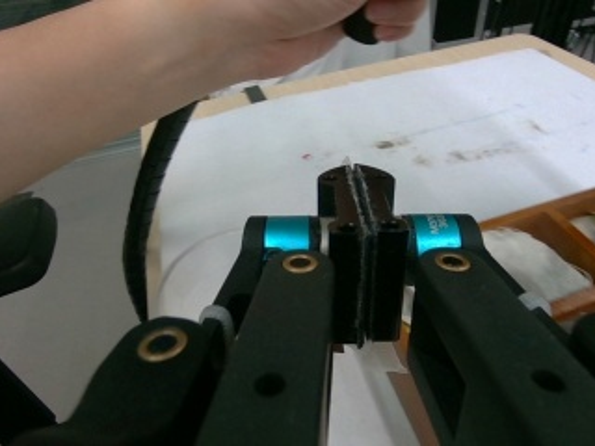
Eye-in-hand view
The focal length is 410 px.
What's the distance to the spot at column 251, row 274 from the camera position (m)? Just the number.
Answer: 0.088
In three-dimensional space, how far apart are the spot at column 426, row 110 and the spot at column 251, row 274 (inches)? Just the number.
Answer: 16.2
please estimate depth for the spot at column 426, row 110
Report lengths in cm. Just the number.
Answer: 44.4
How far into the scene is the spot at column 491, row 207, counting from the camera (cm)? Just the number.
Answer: 32.3
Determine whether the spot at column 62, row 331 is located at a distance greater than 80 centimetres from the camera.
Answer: Yes
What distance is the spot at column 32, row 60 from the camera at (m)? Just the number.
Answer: 0.193
